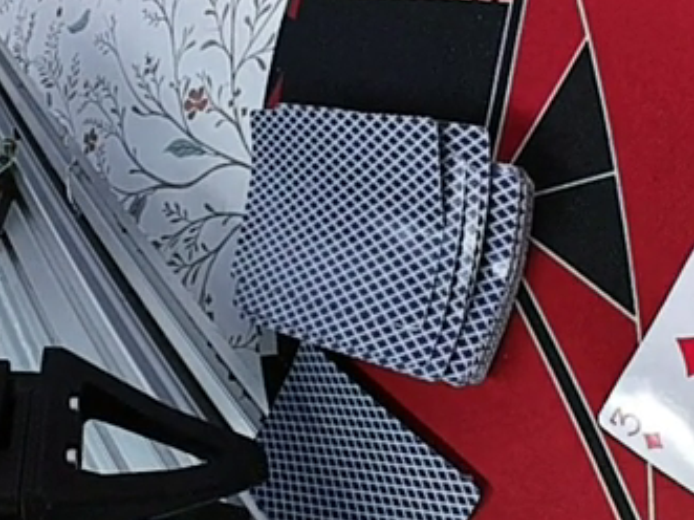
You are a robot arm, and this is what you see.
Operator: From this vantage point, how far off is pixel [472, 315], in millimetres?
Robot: 197 mm
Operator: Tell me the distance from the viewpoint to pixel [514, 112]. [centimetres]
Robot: 21.0 cm
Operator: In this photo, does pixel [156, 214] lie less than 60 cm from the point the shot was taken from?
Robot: yes
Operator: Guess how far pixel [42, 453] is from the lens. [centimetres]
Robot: 17.8 cm
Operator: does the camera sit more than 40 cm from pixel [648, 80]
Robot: no
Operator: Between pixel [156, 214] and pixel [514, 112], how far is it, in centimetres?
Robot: 18.0 cm
